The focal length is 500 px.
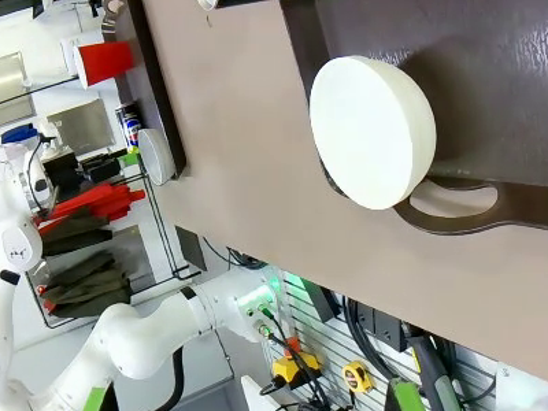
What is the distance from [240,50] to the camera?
0.579 m

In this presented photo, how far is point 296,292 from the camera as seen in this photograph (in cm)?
100.1

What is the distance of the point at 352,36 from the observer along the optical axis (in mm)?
395

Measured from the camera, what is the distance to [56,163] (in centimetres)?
85.3

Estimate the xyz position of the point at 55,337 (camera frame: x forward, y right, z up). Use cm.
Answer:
(391.9, -189.6, -111.9)

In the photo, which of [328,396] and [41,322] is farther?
[41,322]

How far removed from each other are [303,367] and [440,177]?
735 mm

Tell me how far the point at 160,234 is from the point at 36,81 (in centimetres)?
180.3

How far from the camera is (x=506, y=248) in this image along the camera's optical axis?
1.078 ft

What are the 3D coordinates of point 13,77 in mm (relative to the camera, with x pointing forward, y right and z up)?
(3271, -1907, 999)

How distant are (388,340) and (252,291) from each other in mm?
411

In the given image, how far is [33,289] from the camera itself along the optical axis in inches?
149.34

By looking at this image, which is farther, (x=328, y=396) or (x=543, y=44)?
(x=328, y=396)

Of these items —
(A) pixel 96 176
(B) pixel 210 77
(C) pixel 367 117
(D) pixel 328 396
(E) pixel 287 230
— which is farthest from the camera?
(D) pixel 328 396

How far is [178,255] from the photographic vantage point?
4.603 metres

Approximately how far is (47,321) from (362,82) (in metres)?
4.205

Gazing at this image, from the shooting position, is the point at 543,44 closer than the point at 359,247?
Yes

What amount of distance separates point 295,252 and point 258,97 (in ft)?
0.653

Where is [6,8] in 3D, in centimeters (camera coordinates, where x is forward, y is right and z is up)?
(321.3, -198.8, 155.5)

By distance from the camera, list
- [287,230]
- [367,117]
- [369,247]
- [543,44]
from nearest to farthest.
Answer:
[543,44]
[367,117]
[369,247]
[287,230]

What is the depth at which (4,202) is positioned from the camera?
817 millimetres

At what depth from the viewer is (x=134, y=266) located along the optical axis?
439.5cm

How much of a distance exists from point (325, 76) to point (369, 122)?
0.176 ft
